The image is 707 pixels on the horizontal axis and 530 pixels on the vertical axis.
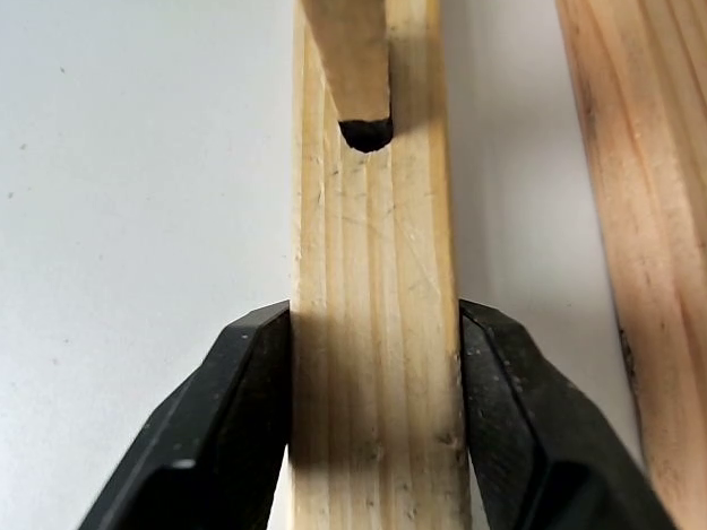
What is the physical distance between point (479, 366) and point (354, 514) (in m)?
0.04

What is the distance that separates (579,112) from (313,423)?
0.14 metres

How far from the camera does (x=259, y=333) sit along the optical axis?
72 millimetres

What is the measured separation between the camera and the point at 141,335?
110 mm

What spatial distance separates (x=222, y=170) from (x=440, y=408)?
10.3 centimetres

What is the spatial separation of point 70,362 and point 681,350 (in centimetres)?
18.0

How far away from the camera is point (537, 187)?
0.408 feet

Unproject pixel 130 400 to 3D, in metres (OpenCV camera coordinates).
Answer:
(-0.068, 0.042, 0.105)

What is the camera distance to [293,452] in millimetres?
78

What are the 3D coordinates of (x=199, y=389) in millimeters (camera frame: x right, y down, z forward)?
(-27, 22, 60)

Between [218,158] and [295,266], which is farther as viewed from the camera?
[218,158]

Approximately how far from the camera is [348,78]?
0.07 meters

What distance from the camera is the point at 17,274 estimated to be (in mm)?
113

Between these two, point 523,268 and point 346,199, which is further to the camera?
point 523,268

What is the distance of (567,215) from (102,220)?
0.16 meters

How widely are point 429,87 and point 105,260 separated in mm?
112

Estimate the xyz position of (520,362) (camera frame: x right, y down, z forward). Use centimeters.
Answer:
(3.1, 1.8, 6.1)

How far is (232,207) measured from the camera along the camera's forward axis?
0.12 metres

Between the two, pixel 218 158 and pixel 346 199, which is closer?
pixel 346 199

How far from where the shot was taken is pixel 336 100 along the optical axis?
0.08 metres

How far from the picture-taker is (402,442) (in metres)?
0.07
